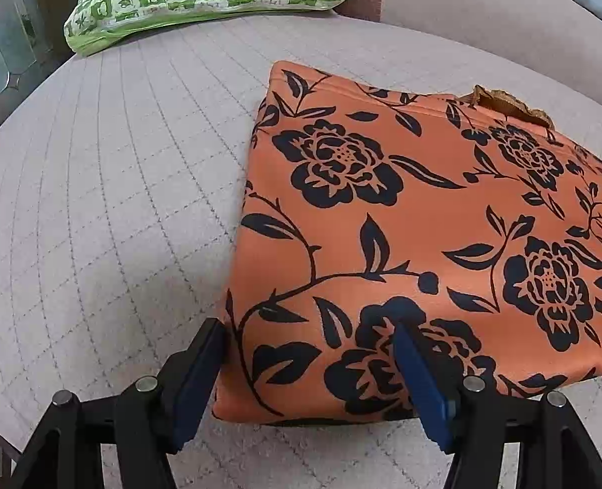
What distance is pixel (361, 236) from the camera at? 15.7 cm
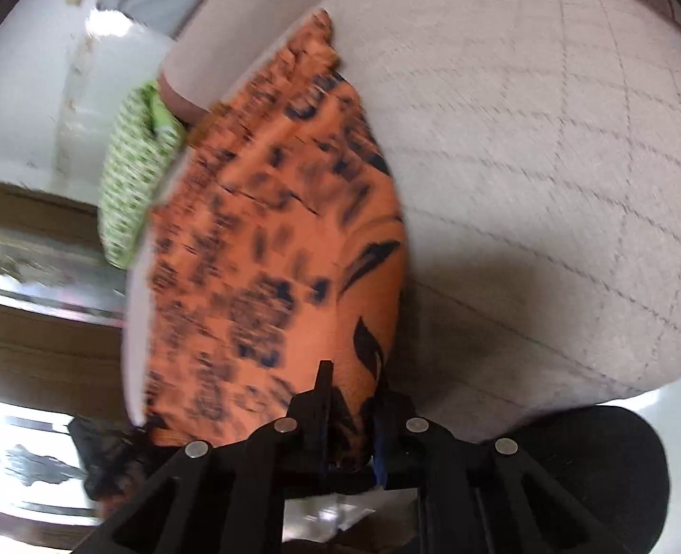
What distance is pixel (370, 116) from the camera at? 19.0 cm
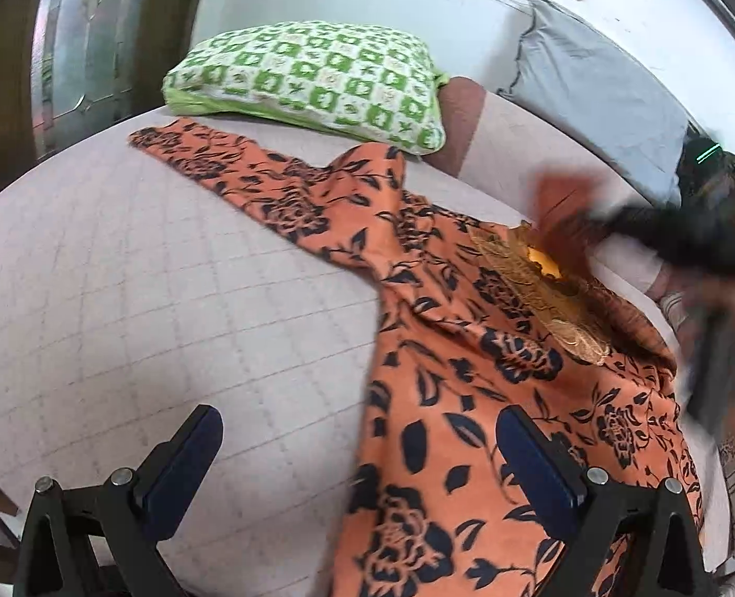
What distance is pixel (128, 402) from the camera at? 13.3 cm
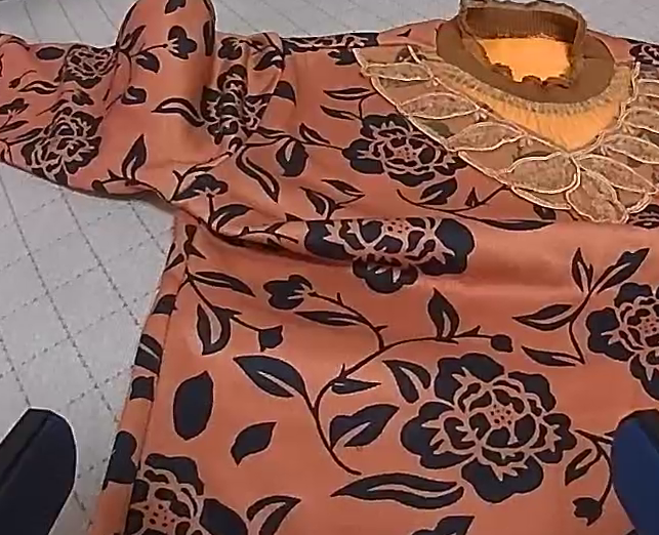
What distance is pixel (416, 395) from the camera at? 27.3 cm
